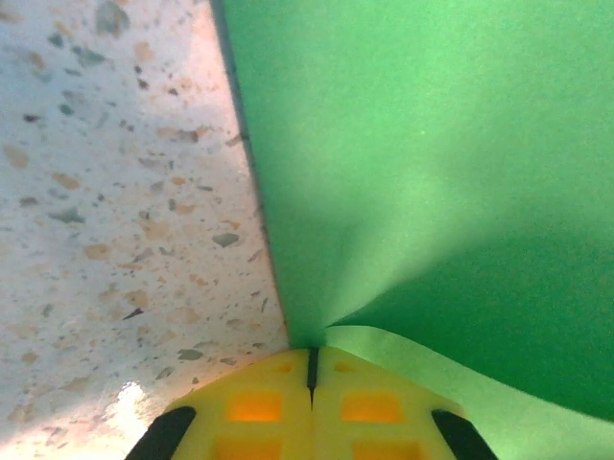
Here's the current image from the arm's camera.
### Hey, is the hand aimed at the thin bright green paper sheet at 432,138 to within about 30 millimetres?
no

